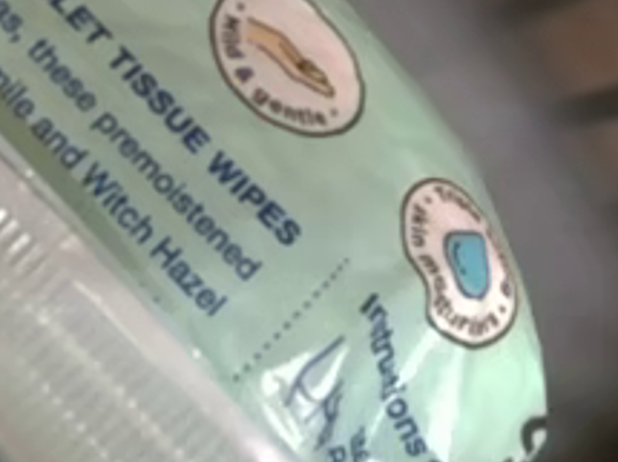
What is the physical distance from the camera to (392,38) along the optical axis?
28.0 centimetres

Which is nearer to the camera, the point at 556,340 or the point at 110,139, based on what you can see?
the point at 110,139

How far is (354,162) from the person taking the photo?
0.252 ft

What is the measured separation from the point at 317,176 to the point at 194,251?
12 millimetres

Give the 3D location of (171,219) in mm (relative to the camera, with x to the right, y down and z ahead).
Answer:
(-10, -1, 70)

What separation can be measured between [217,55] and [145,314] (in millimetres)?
21

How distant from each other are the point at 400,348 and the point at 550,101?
211mm

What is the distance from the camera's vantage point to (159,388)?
6.8 cm

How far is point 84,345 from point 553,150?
0.23 metres

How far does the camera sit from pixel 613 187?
0.27m

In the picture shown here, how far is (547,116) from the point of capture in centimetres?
27.6

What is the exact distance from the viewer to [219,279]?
7.0 centimetres

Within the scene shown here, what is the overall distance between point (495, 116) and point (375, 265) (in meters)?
0.22

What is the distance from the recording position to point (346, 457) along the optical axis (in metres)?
0.07

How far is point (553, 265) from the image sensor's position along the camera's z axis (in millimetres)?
290

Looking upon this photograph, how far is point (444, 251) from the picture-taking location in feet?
0.26

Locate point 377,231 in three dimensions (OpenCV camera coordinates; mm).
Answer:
(6, 0, 76)

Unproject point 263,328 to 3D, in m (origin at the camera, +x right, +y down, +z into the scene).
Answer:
(-0.003, 0.007, 0.071)
